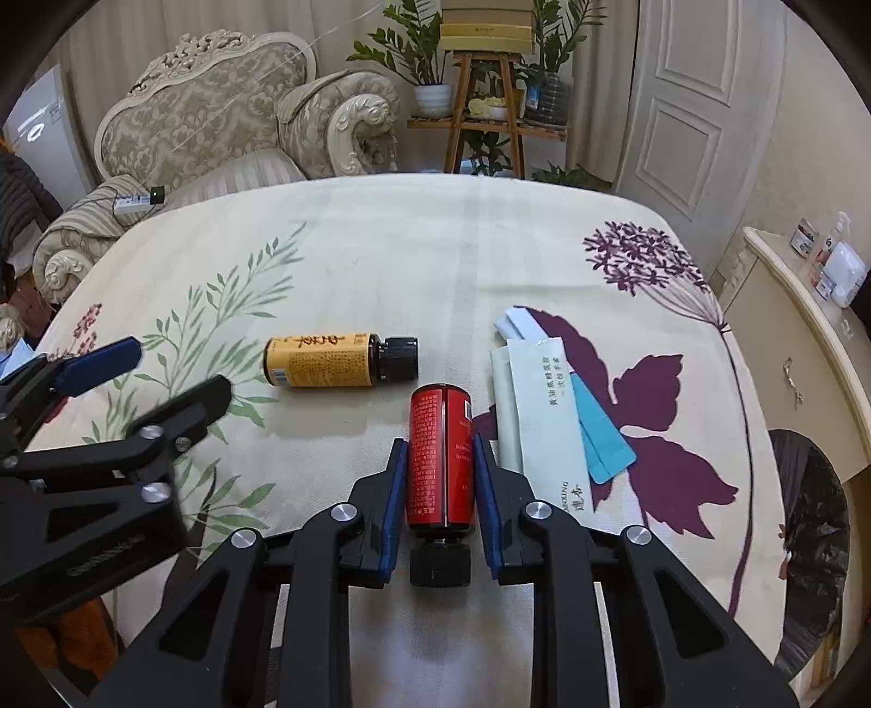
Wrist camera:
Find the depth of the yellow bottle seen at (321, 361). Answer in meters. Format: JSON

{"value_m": 0.138}

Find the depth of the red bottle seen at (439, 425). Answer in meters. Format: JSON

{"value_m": 0.112}

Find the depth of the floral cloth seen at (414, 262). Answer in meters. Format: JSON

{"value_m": 0.208}

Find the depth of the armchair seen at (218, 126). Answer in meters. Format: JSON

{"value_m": 0.888}

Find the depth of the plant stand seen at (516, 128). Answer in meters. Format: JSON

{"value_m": 0.920}

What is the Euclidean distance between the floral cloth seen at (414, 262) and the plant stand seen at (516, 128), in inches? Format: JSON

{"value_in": 42.3}

